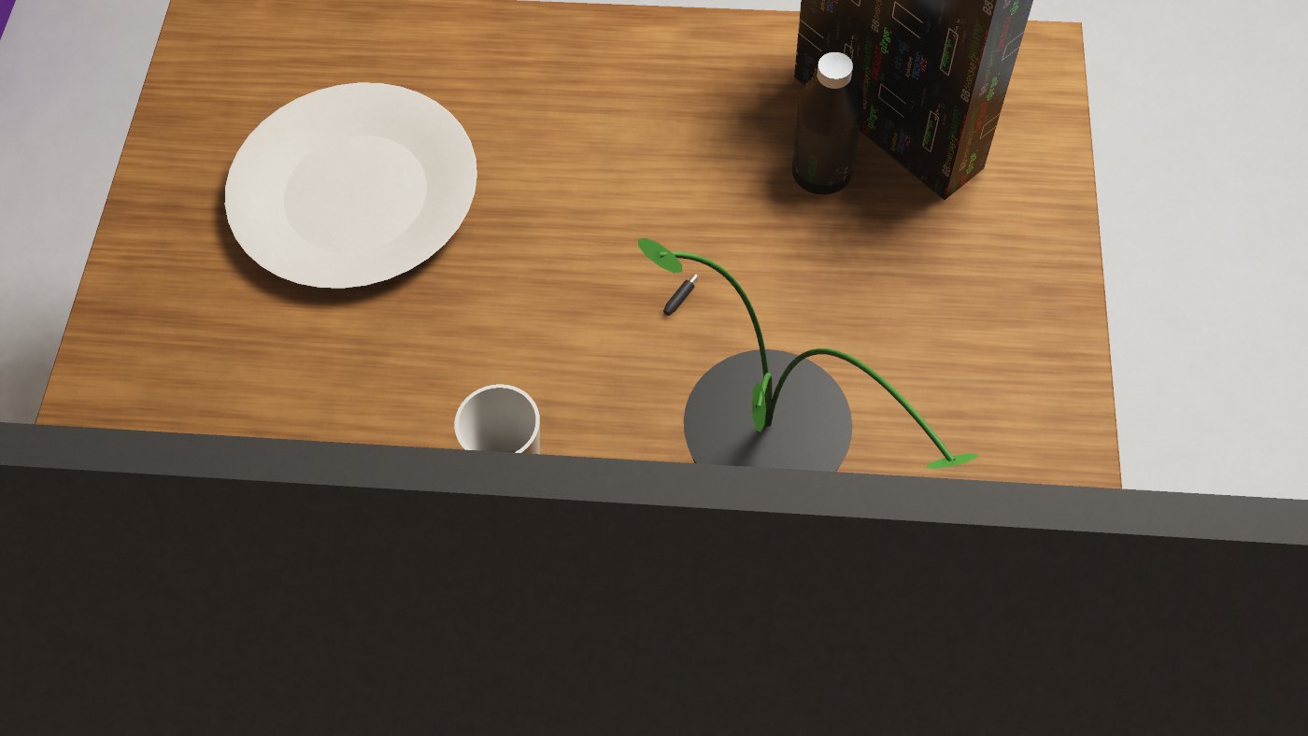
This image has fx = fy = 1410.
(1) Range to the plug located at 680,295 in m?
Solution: 1.29 m
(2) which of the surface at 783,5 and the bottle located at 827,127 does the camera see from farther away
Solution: the surface at 783,5
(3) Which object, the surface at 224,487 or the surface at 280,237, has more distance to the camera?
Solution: the surface at 280,237
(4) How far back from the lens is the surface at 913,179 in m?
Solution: 1.36 m
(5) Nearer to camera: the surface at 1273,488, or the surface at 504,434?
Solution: the surface at 504,434
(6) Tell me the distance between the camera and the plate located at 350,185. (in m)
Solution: 1.37 m
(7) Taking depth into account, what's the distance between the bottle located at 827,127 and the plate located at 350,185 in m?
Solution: 0.46 m
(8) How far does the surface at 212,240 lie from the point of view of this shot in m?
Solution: 1.34 m
